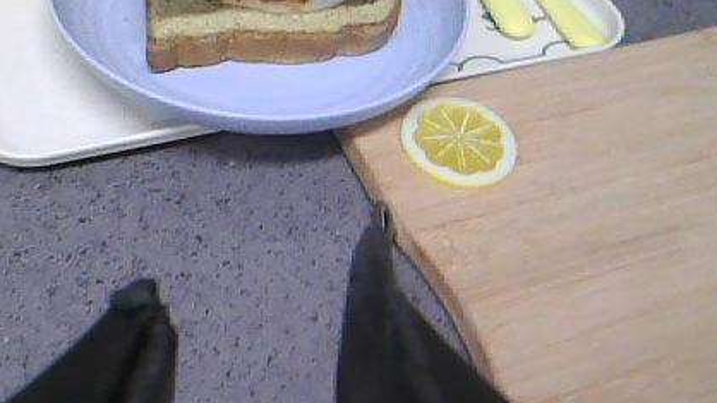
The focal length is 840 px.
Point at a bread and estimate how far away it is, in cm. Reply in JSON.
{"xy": [194, 30], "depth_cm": 42.4}
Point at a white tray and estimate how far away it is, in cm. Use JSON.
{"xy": [35, 107], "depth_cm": 42.1}
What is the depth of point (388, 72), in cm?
43.9
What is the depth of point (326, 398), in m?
0.34
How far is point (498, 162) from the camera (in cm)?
40.6
